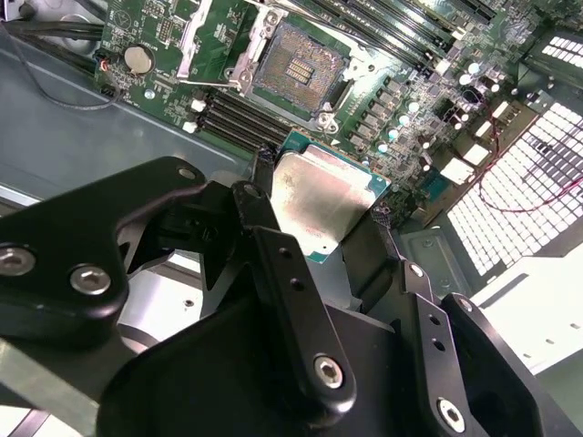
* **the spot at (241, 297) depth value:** 3 inches
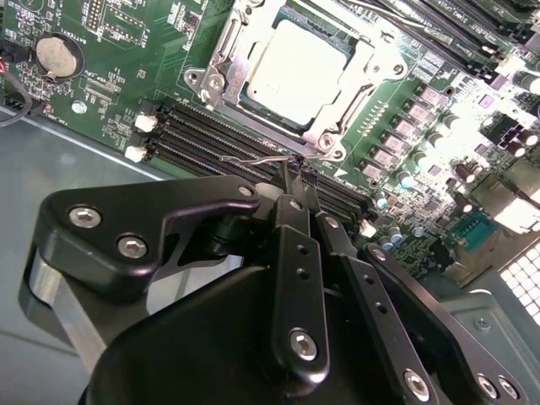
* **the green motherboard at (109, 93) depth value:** 7 inches
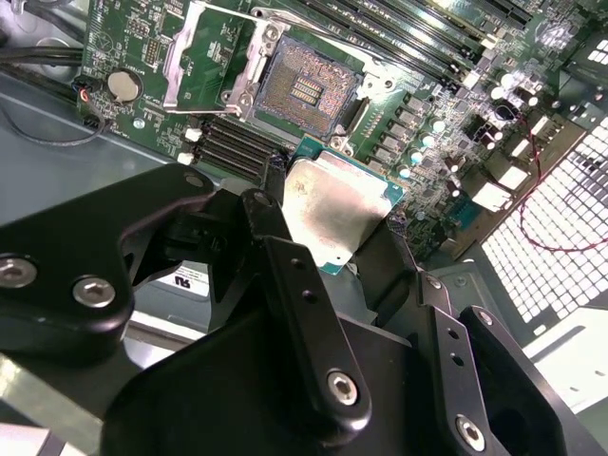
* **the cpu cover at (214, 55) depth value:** 10 inches
